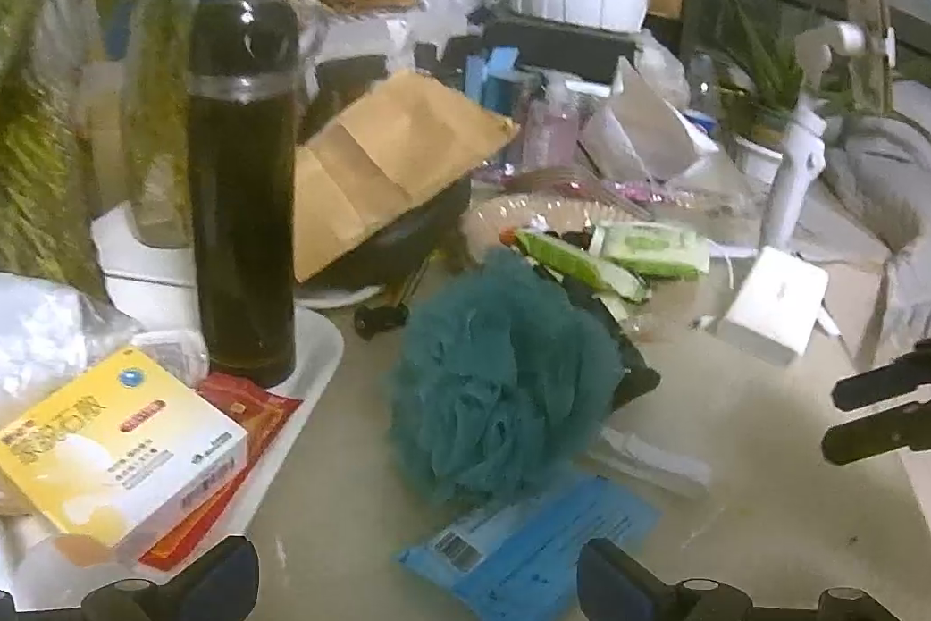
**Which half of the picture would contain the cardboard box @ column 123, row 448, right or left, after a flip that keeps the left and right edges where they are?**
left

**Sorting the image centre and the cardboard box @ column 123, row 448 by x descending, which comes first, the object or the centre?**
the centre

